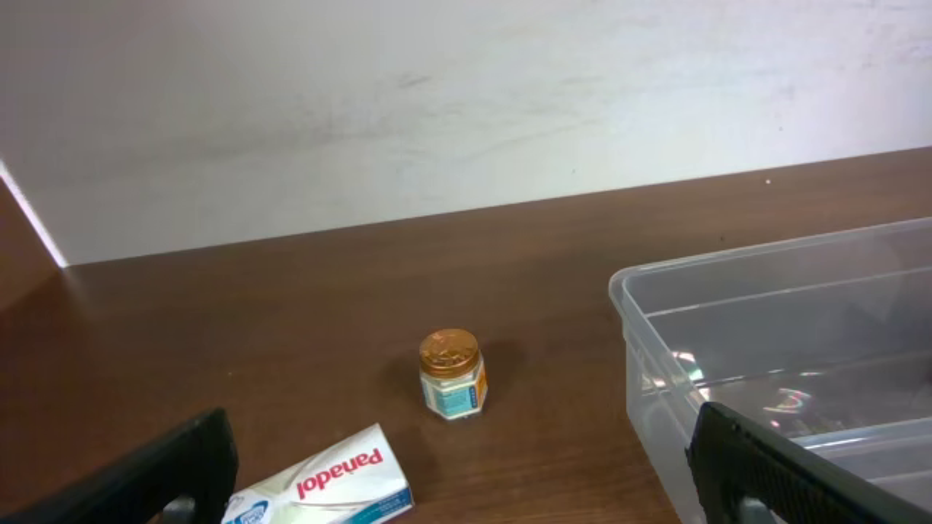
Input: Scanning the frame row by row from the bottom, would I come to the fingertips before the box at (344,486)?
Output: No.
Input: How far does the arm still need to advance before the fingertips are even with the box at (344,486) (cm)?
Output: 10.7 cm from the fingertips.
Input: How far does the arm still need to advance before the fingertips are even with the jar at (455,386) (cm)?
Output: 17.1 cm from the fingertips.
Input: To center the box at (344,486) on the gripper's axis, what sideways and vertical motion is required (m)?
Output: To line the gripper up with the box at (344,486) in its own frame, it should move 0.066 m to the left and 0.152 m down.
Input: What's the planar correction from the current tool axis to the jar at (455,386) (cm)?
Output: Shift 0.7 cm to the left and 13.5 cm down.
